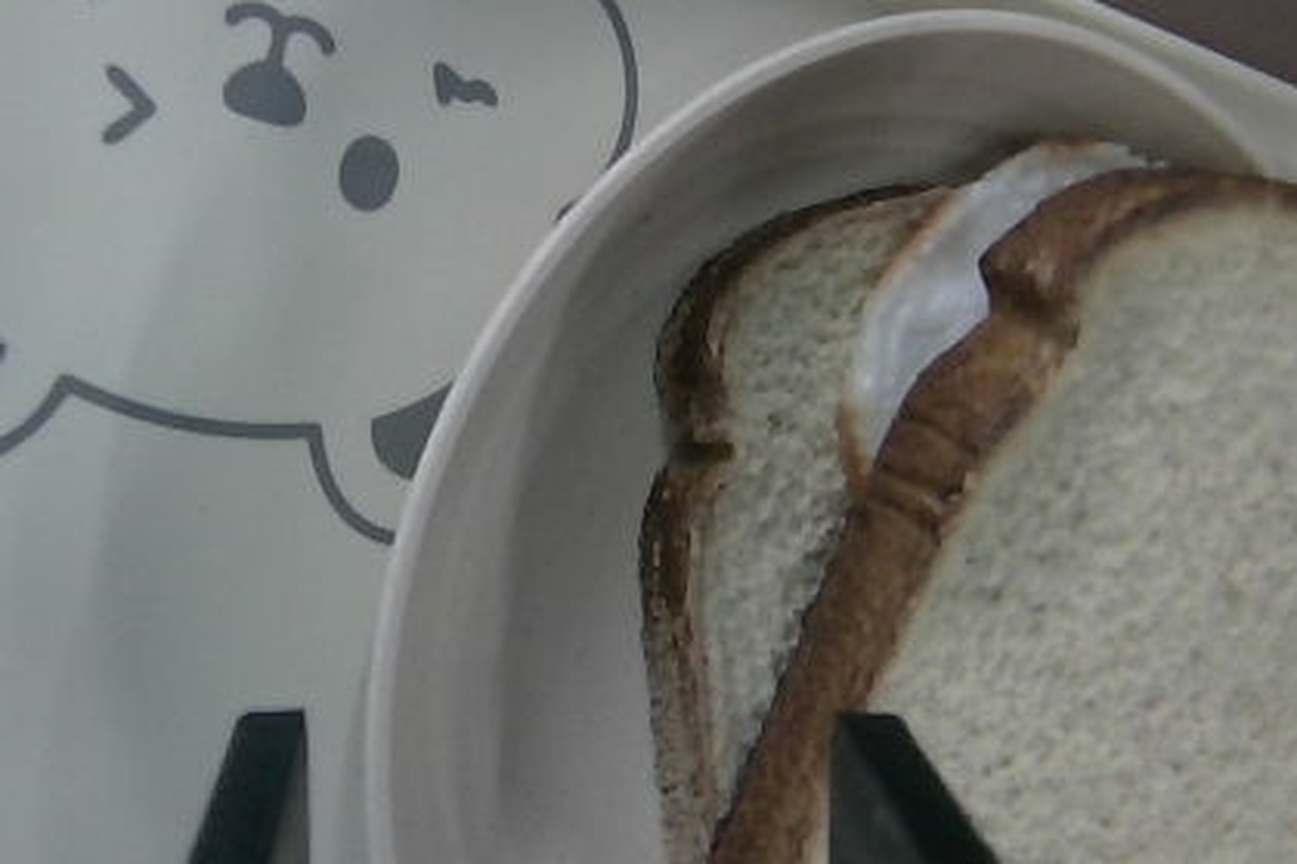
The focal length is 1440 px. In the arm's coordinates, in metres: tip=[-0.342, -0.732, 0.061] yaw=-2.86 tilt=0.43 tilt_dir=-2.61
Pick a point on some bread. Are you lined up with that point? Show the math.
Bread: pixel (1131, 571)
Spot straight below the gripper: (385, 664)
Error right in the picture ≈ 0.103 m
Error up in the picture ≈ 0.011 m
Picture right, in the arm's axes = (cos(yaw), sin(yaw)) = (cos(-2.86), sin(-2.86)) = (-0.961, -0.278)
Picture up, in the arm's axes = (-sin(yaw), cos(yaw)) = (0.278, -0.961)
Move = error right · picture right + error up · picture up = 0.103 · (-0.961, -0.278) + 0.011 · (0.278, -0.961) = (-0.096, -0.039) m
Target = tip + move = (-0.342, -0.732) + (-0.096, -0.039) = (-0.438, -0.771) m
Distance to move = √((-0.096)² + (-0.039)²) = 0.104 m
Lined up (within 0.02 m)? 0.104 ≥ 0.02, so no
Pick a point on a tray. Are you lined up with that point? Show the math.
Tray: pixel (168, 13)
Spot straight below the gripper: (385, 664)
Error right in the picture ≈ -0.030 m
Error up in the picture ≈ 0.093 m
Picture right, in the arm's axes = (cos(yaw), sin(yaw)) = (cos(-2.86), sin(-2.86)) = (-0.961, -0.278)
Picture up, in the arm's axes = (-sin(yaw), cos(yaw)) = (0.278, -0.961)
Move = error right · picture right + error up · picture up = -0.030 · (-0.961, -0.278) + 0.093 · (0.278, -0.961) = (0.055, -0.081) m
Target = tip + move = (-0.342, -0.732) + (0.055, -0.081) = (-0.287, -0.813) m
Distance to move = √(0.055² + (-0.081)²) = 0.098 m
Lined up (within 0.02 m)? 0.098 ≥ 0.02, so no
